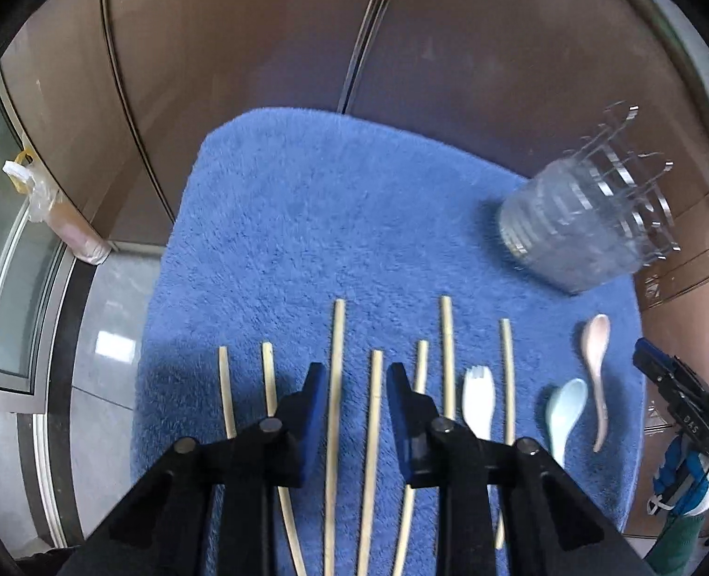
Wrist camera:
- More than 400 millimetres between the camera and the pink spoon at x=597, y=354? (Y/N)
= N.
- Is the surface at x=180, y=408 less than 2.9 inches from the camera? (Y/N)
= N.
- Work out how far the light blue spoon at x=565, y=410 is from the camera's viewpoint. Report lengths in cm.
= 17.1
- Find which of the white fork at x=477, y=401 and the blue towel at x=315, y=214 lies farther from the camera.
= blue towel
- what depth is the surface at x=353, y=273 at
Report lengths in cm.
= 18.7
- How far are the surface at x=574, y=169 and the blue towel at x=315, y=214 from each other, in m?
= 0.192
